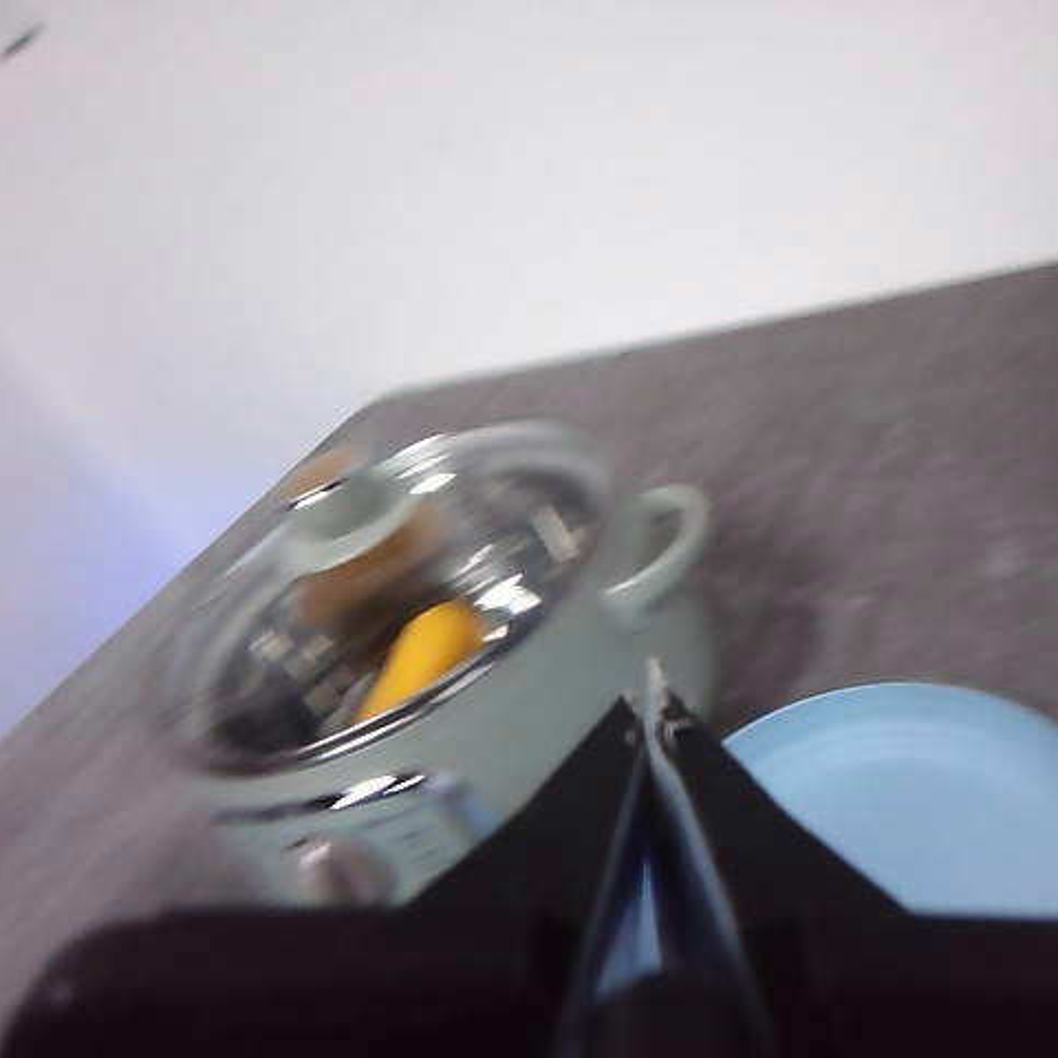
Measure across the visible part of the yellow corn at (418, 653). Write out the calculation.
Actual size ~ 6.3 cm
Endpoints: (372, 685), (477, 615)
Size in pixels = sqrt((477 - 372)**2 + (685 - 615)**2) = 126 px
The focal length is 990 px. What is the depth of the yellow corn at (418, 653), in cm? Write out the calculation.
Distance = focal length * actual size / size in pixels = 990 * 6.3 / 126 = 49.5 cm
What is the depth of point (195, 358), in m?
1.191
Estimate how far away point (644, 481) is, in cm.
71.8
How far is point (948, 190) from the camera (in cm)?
73.6
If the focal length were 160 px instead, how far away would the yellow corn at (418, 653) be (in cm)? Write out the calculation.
Distance = focal length * actual size / size in pixels = 160 * 6.3 / 126 = 8.0 cm
